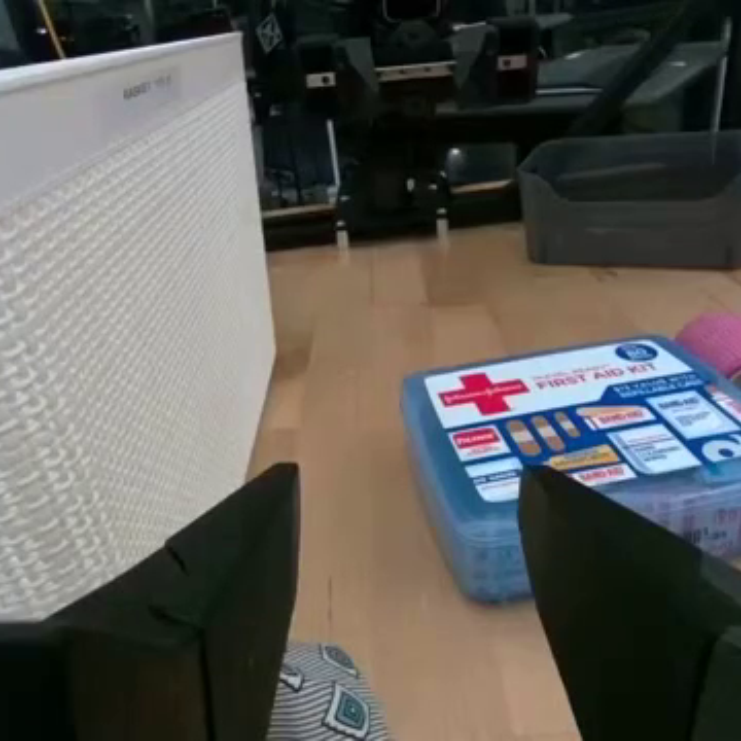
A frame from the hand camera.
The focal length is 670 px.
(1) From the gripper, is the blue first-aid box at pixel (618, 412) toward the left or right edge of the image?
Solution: right
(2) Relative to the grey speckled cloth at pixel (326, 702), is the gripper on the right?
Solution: yes
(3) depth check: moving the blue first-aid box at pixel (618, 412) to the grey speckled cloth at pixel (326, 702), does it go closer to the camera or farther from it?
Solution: closer
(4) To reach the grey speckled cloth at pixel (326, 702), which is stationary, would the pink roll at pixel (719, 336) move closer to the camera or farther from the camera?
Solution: closer
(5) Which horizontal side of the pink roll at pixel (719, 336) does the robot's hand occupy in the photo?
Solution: left
